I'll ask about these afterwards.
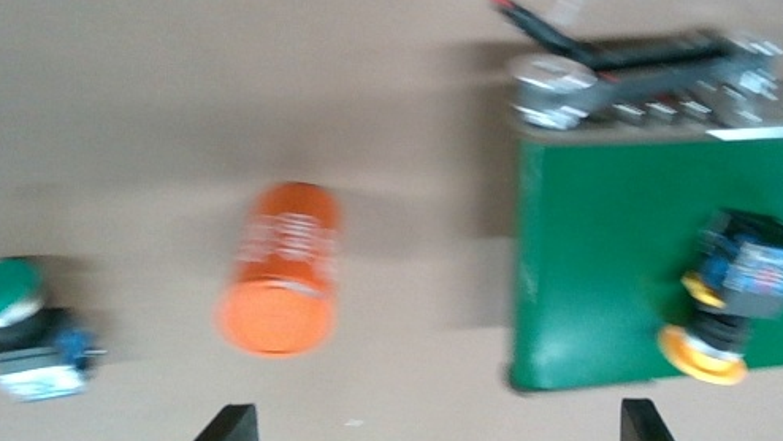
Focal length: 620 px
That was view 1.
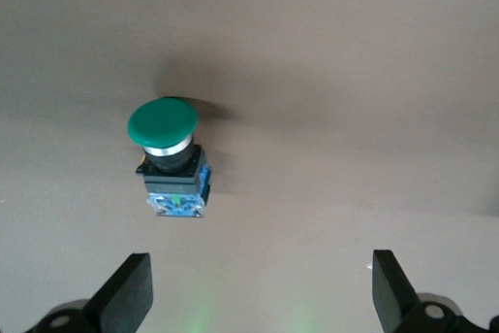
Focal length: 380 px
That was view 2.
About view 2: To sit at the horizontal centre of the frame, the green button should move right.
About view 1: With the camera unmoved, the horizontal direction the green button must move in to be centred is right.
